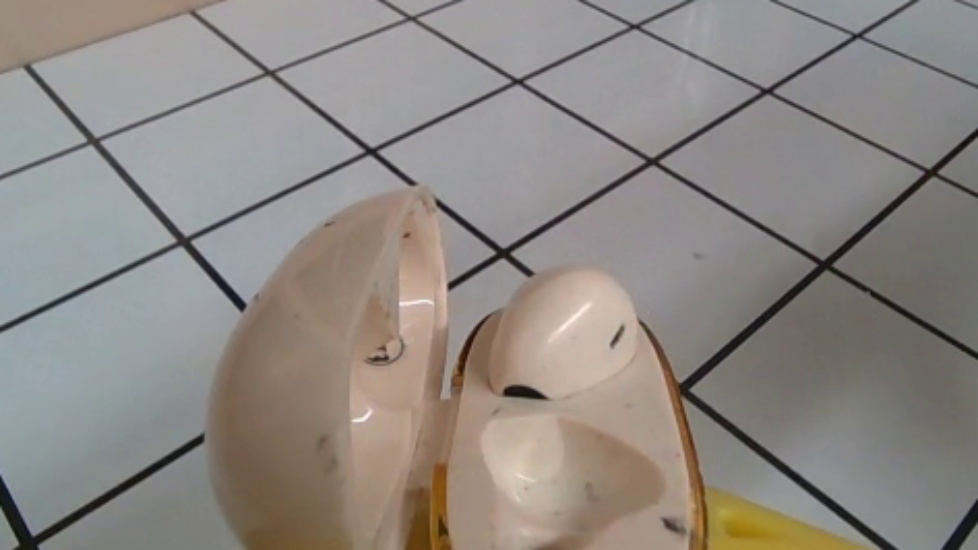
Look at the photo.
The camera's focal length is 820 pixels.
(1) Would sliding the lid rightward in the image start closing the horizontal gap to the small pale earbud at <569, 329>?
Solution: yes
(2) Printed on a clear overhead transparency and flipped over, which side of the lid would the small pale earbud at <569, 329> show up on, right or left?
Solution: left
